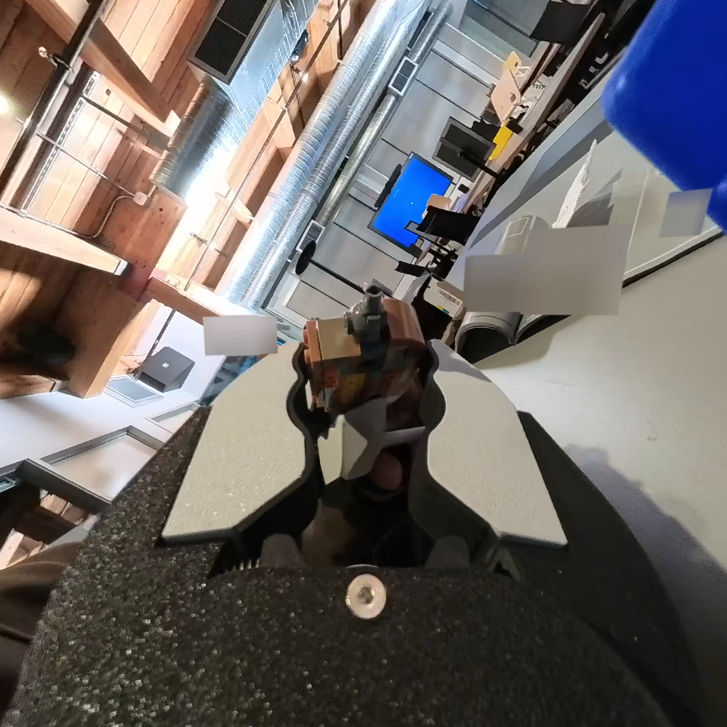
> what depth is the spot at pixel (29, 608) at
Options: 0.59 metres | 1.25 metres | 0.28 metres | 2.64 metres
0.28 metres
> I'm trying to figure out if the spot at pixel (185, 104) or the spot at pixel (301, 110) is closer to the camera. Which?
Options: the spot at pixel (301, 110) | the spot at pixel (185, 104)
the spot at pixel (185, 104)
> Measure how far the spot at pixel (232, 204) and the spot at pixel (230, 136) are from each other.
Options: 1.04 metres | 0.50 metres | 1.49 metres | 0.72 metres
1.49 metres
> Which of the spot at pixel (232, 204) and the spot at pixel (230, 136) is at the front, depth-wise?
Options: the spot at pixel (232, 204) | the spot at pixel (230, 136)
the spot at pixel (230, 136)
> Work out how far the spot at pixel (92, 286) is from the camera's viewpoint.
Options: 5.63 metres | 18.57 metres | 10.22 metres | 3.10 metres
3.10 metres
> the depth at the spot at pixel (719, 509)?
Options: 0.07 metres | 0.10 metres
0.10 metres
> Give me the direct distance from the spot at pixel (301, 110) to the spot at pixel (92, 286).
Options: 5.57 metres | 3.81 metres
3.81 metres
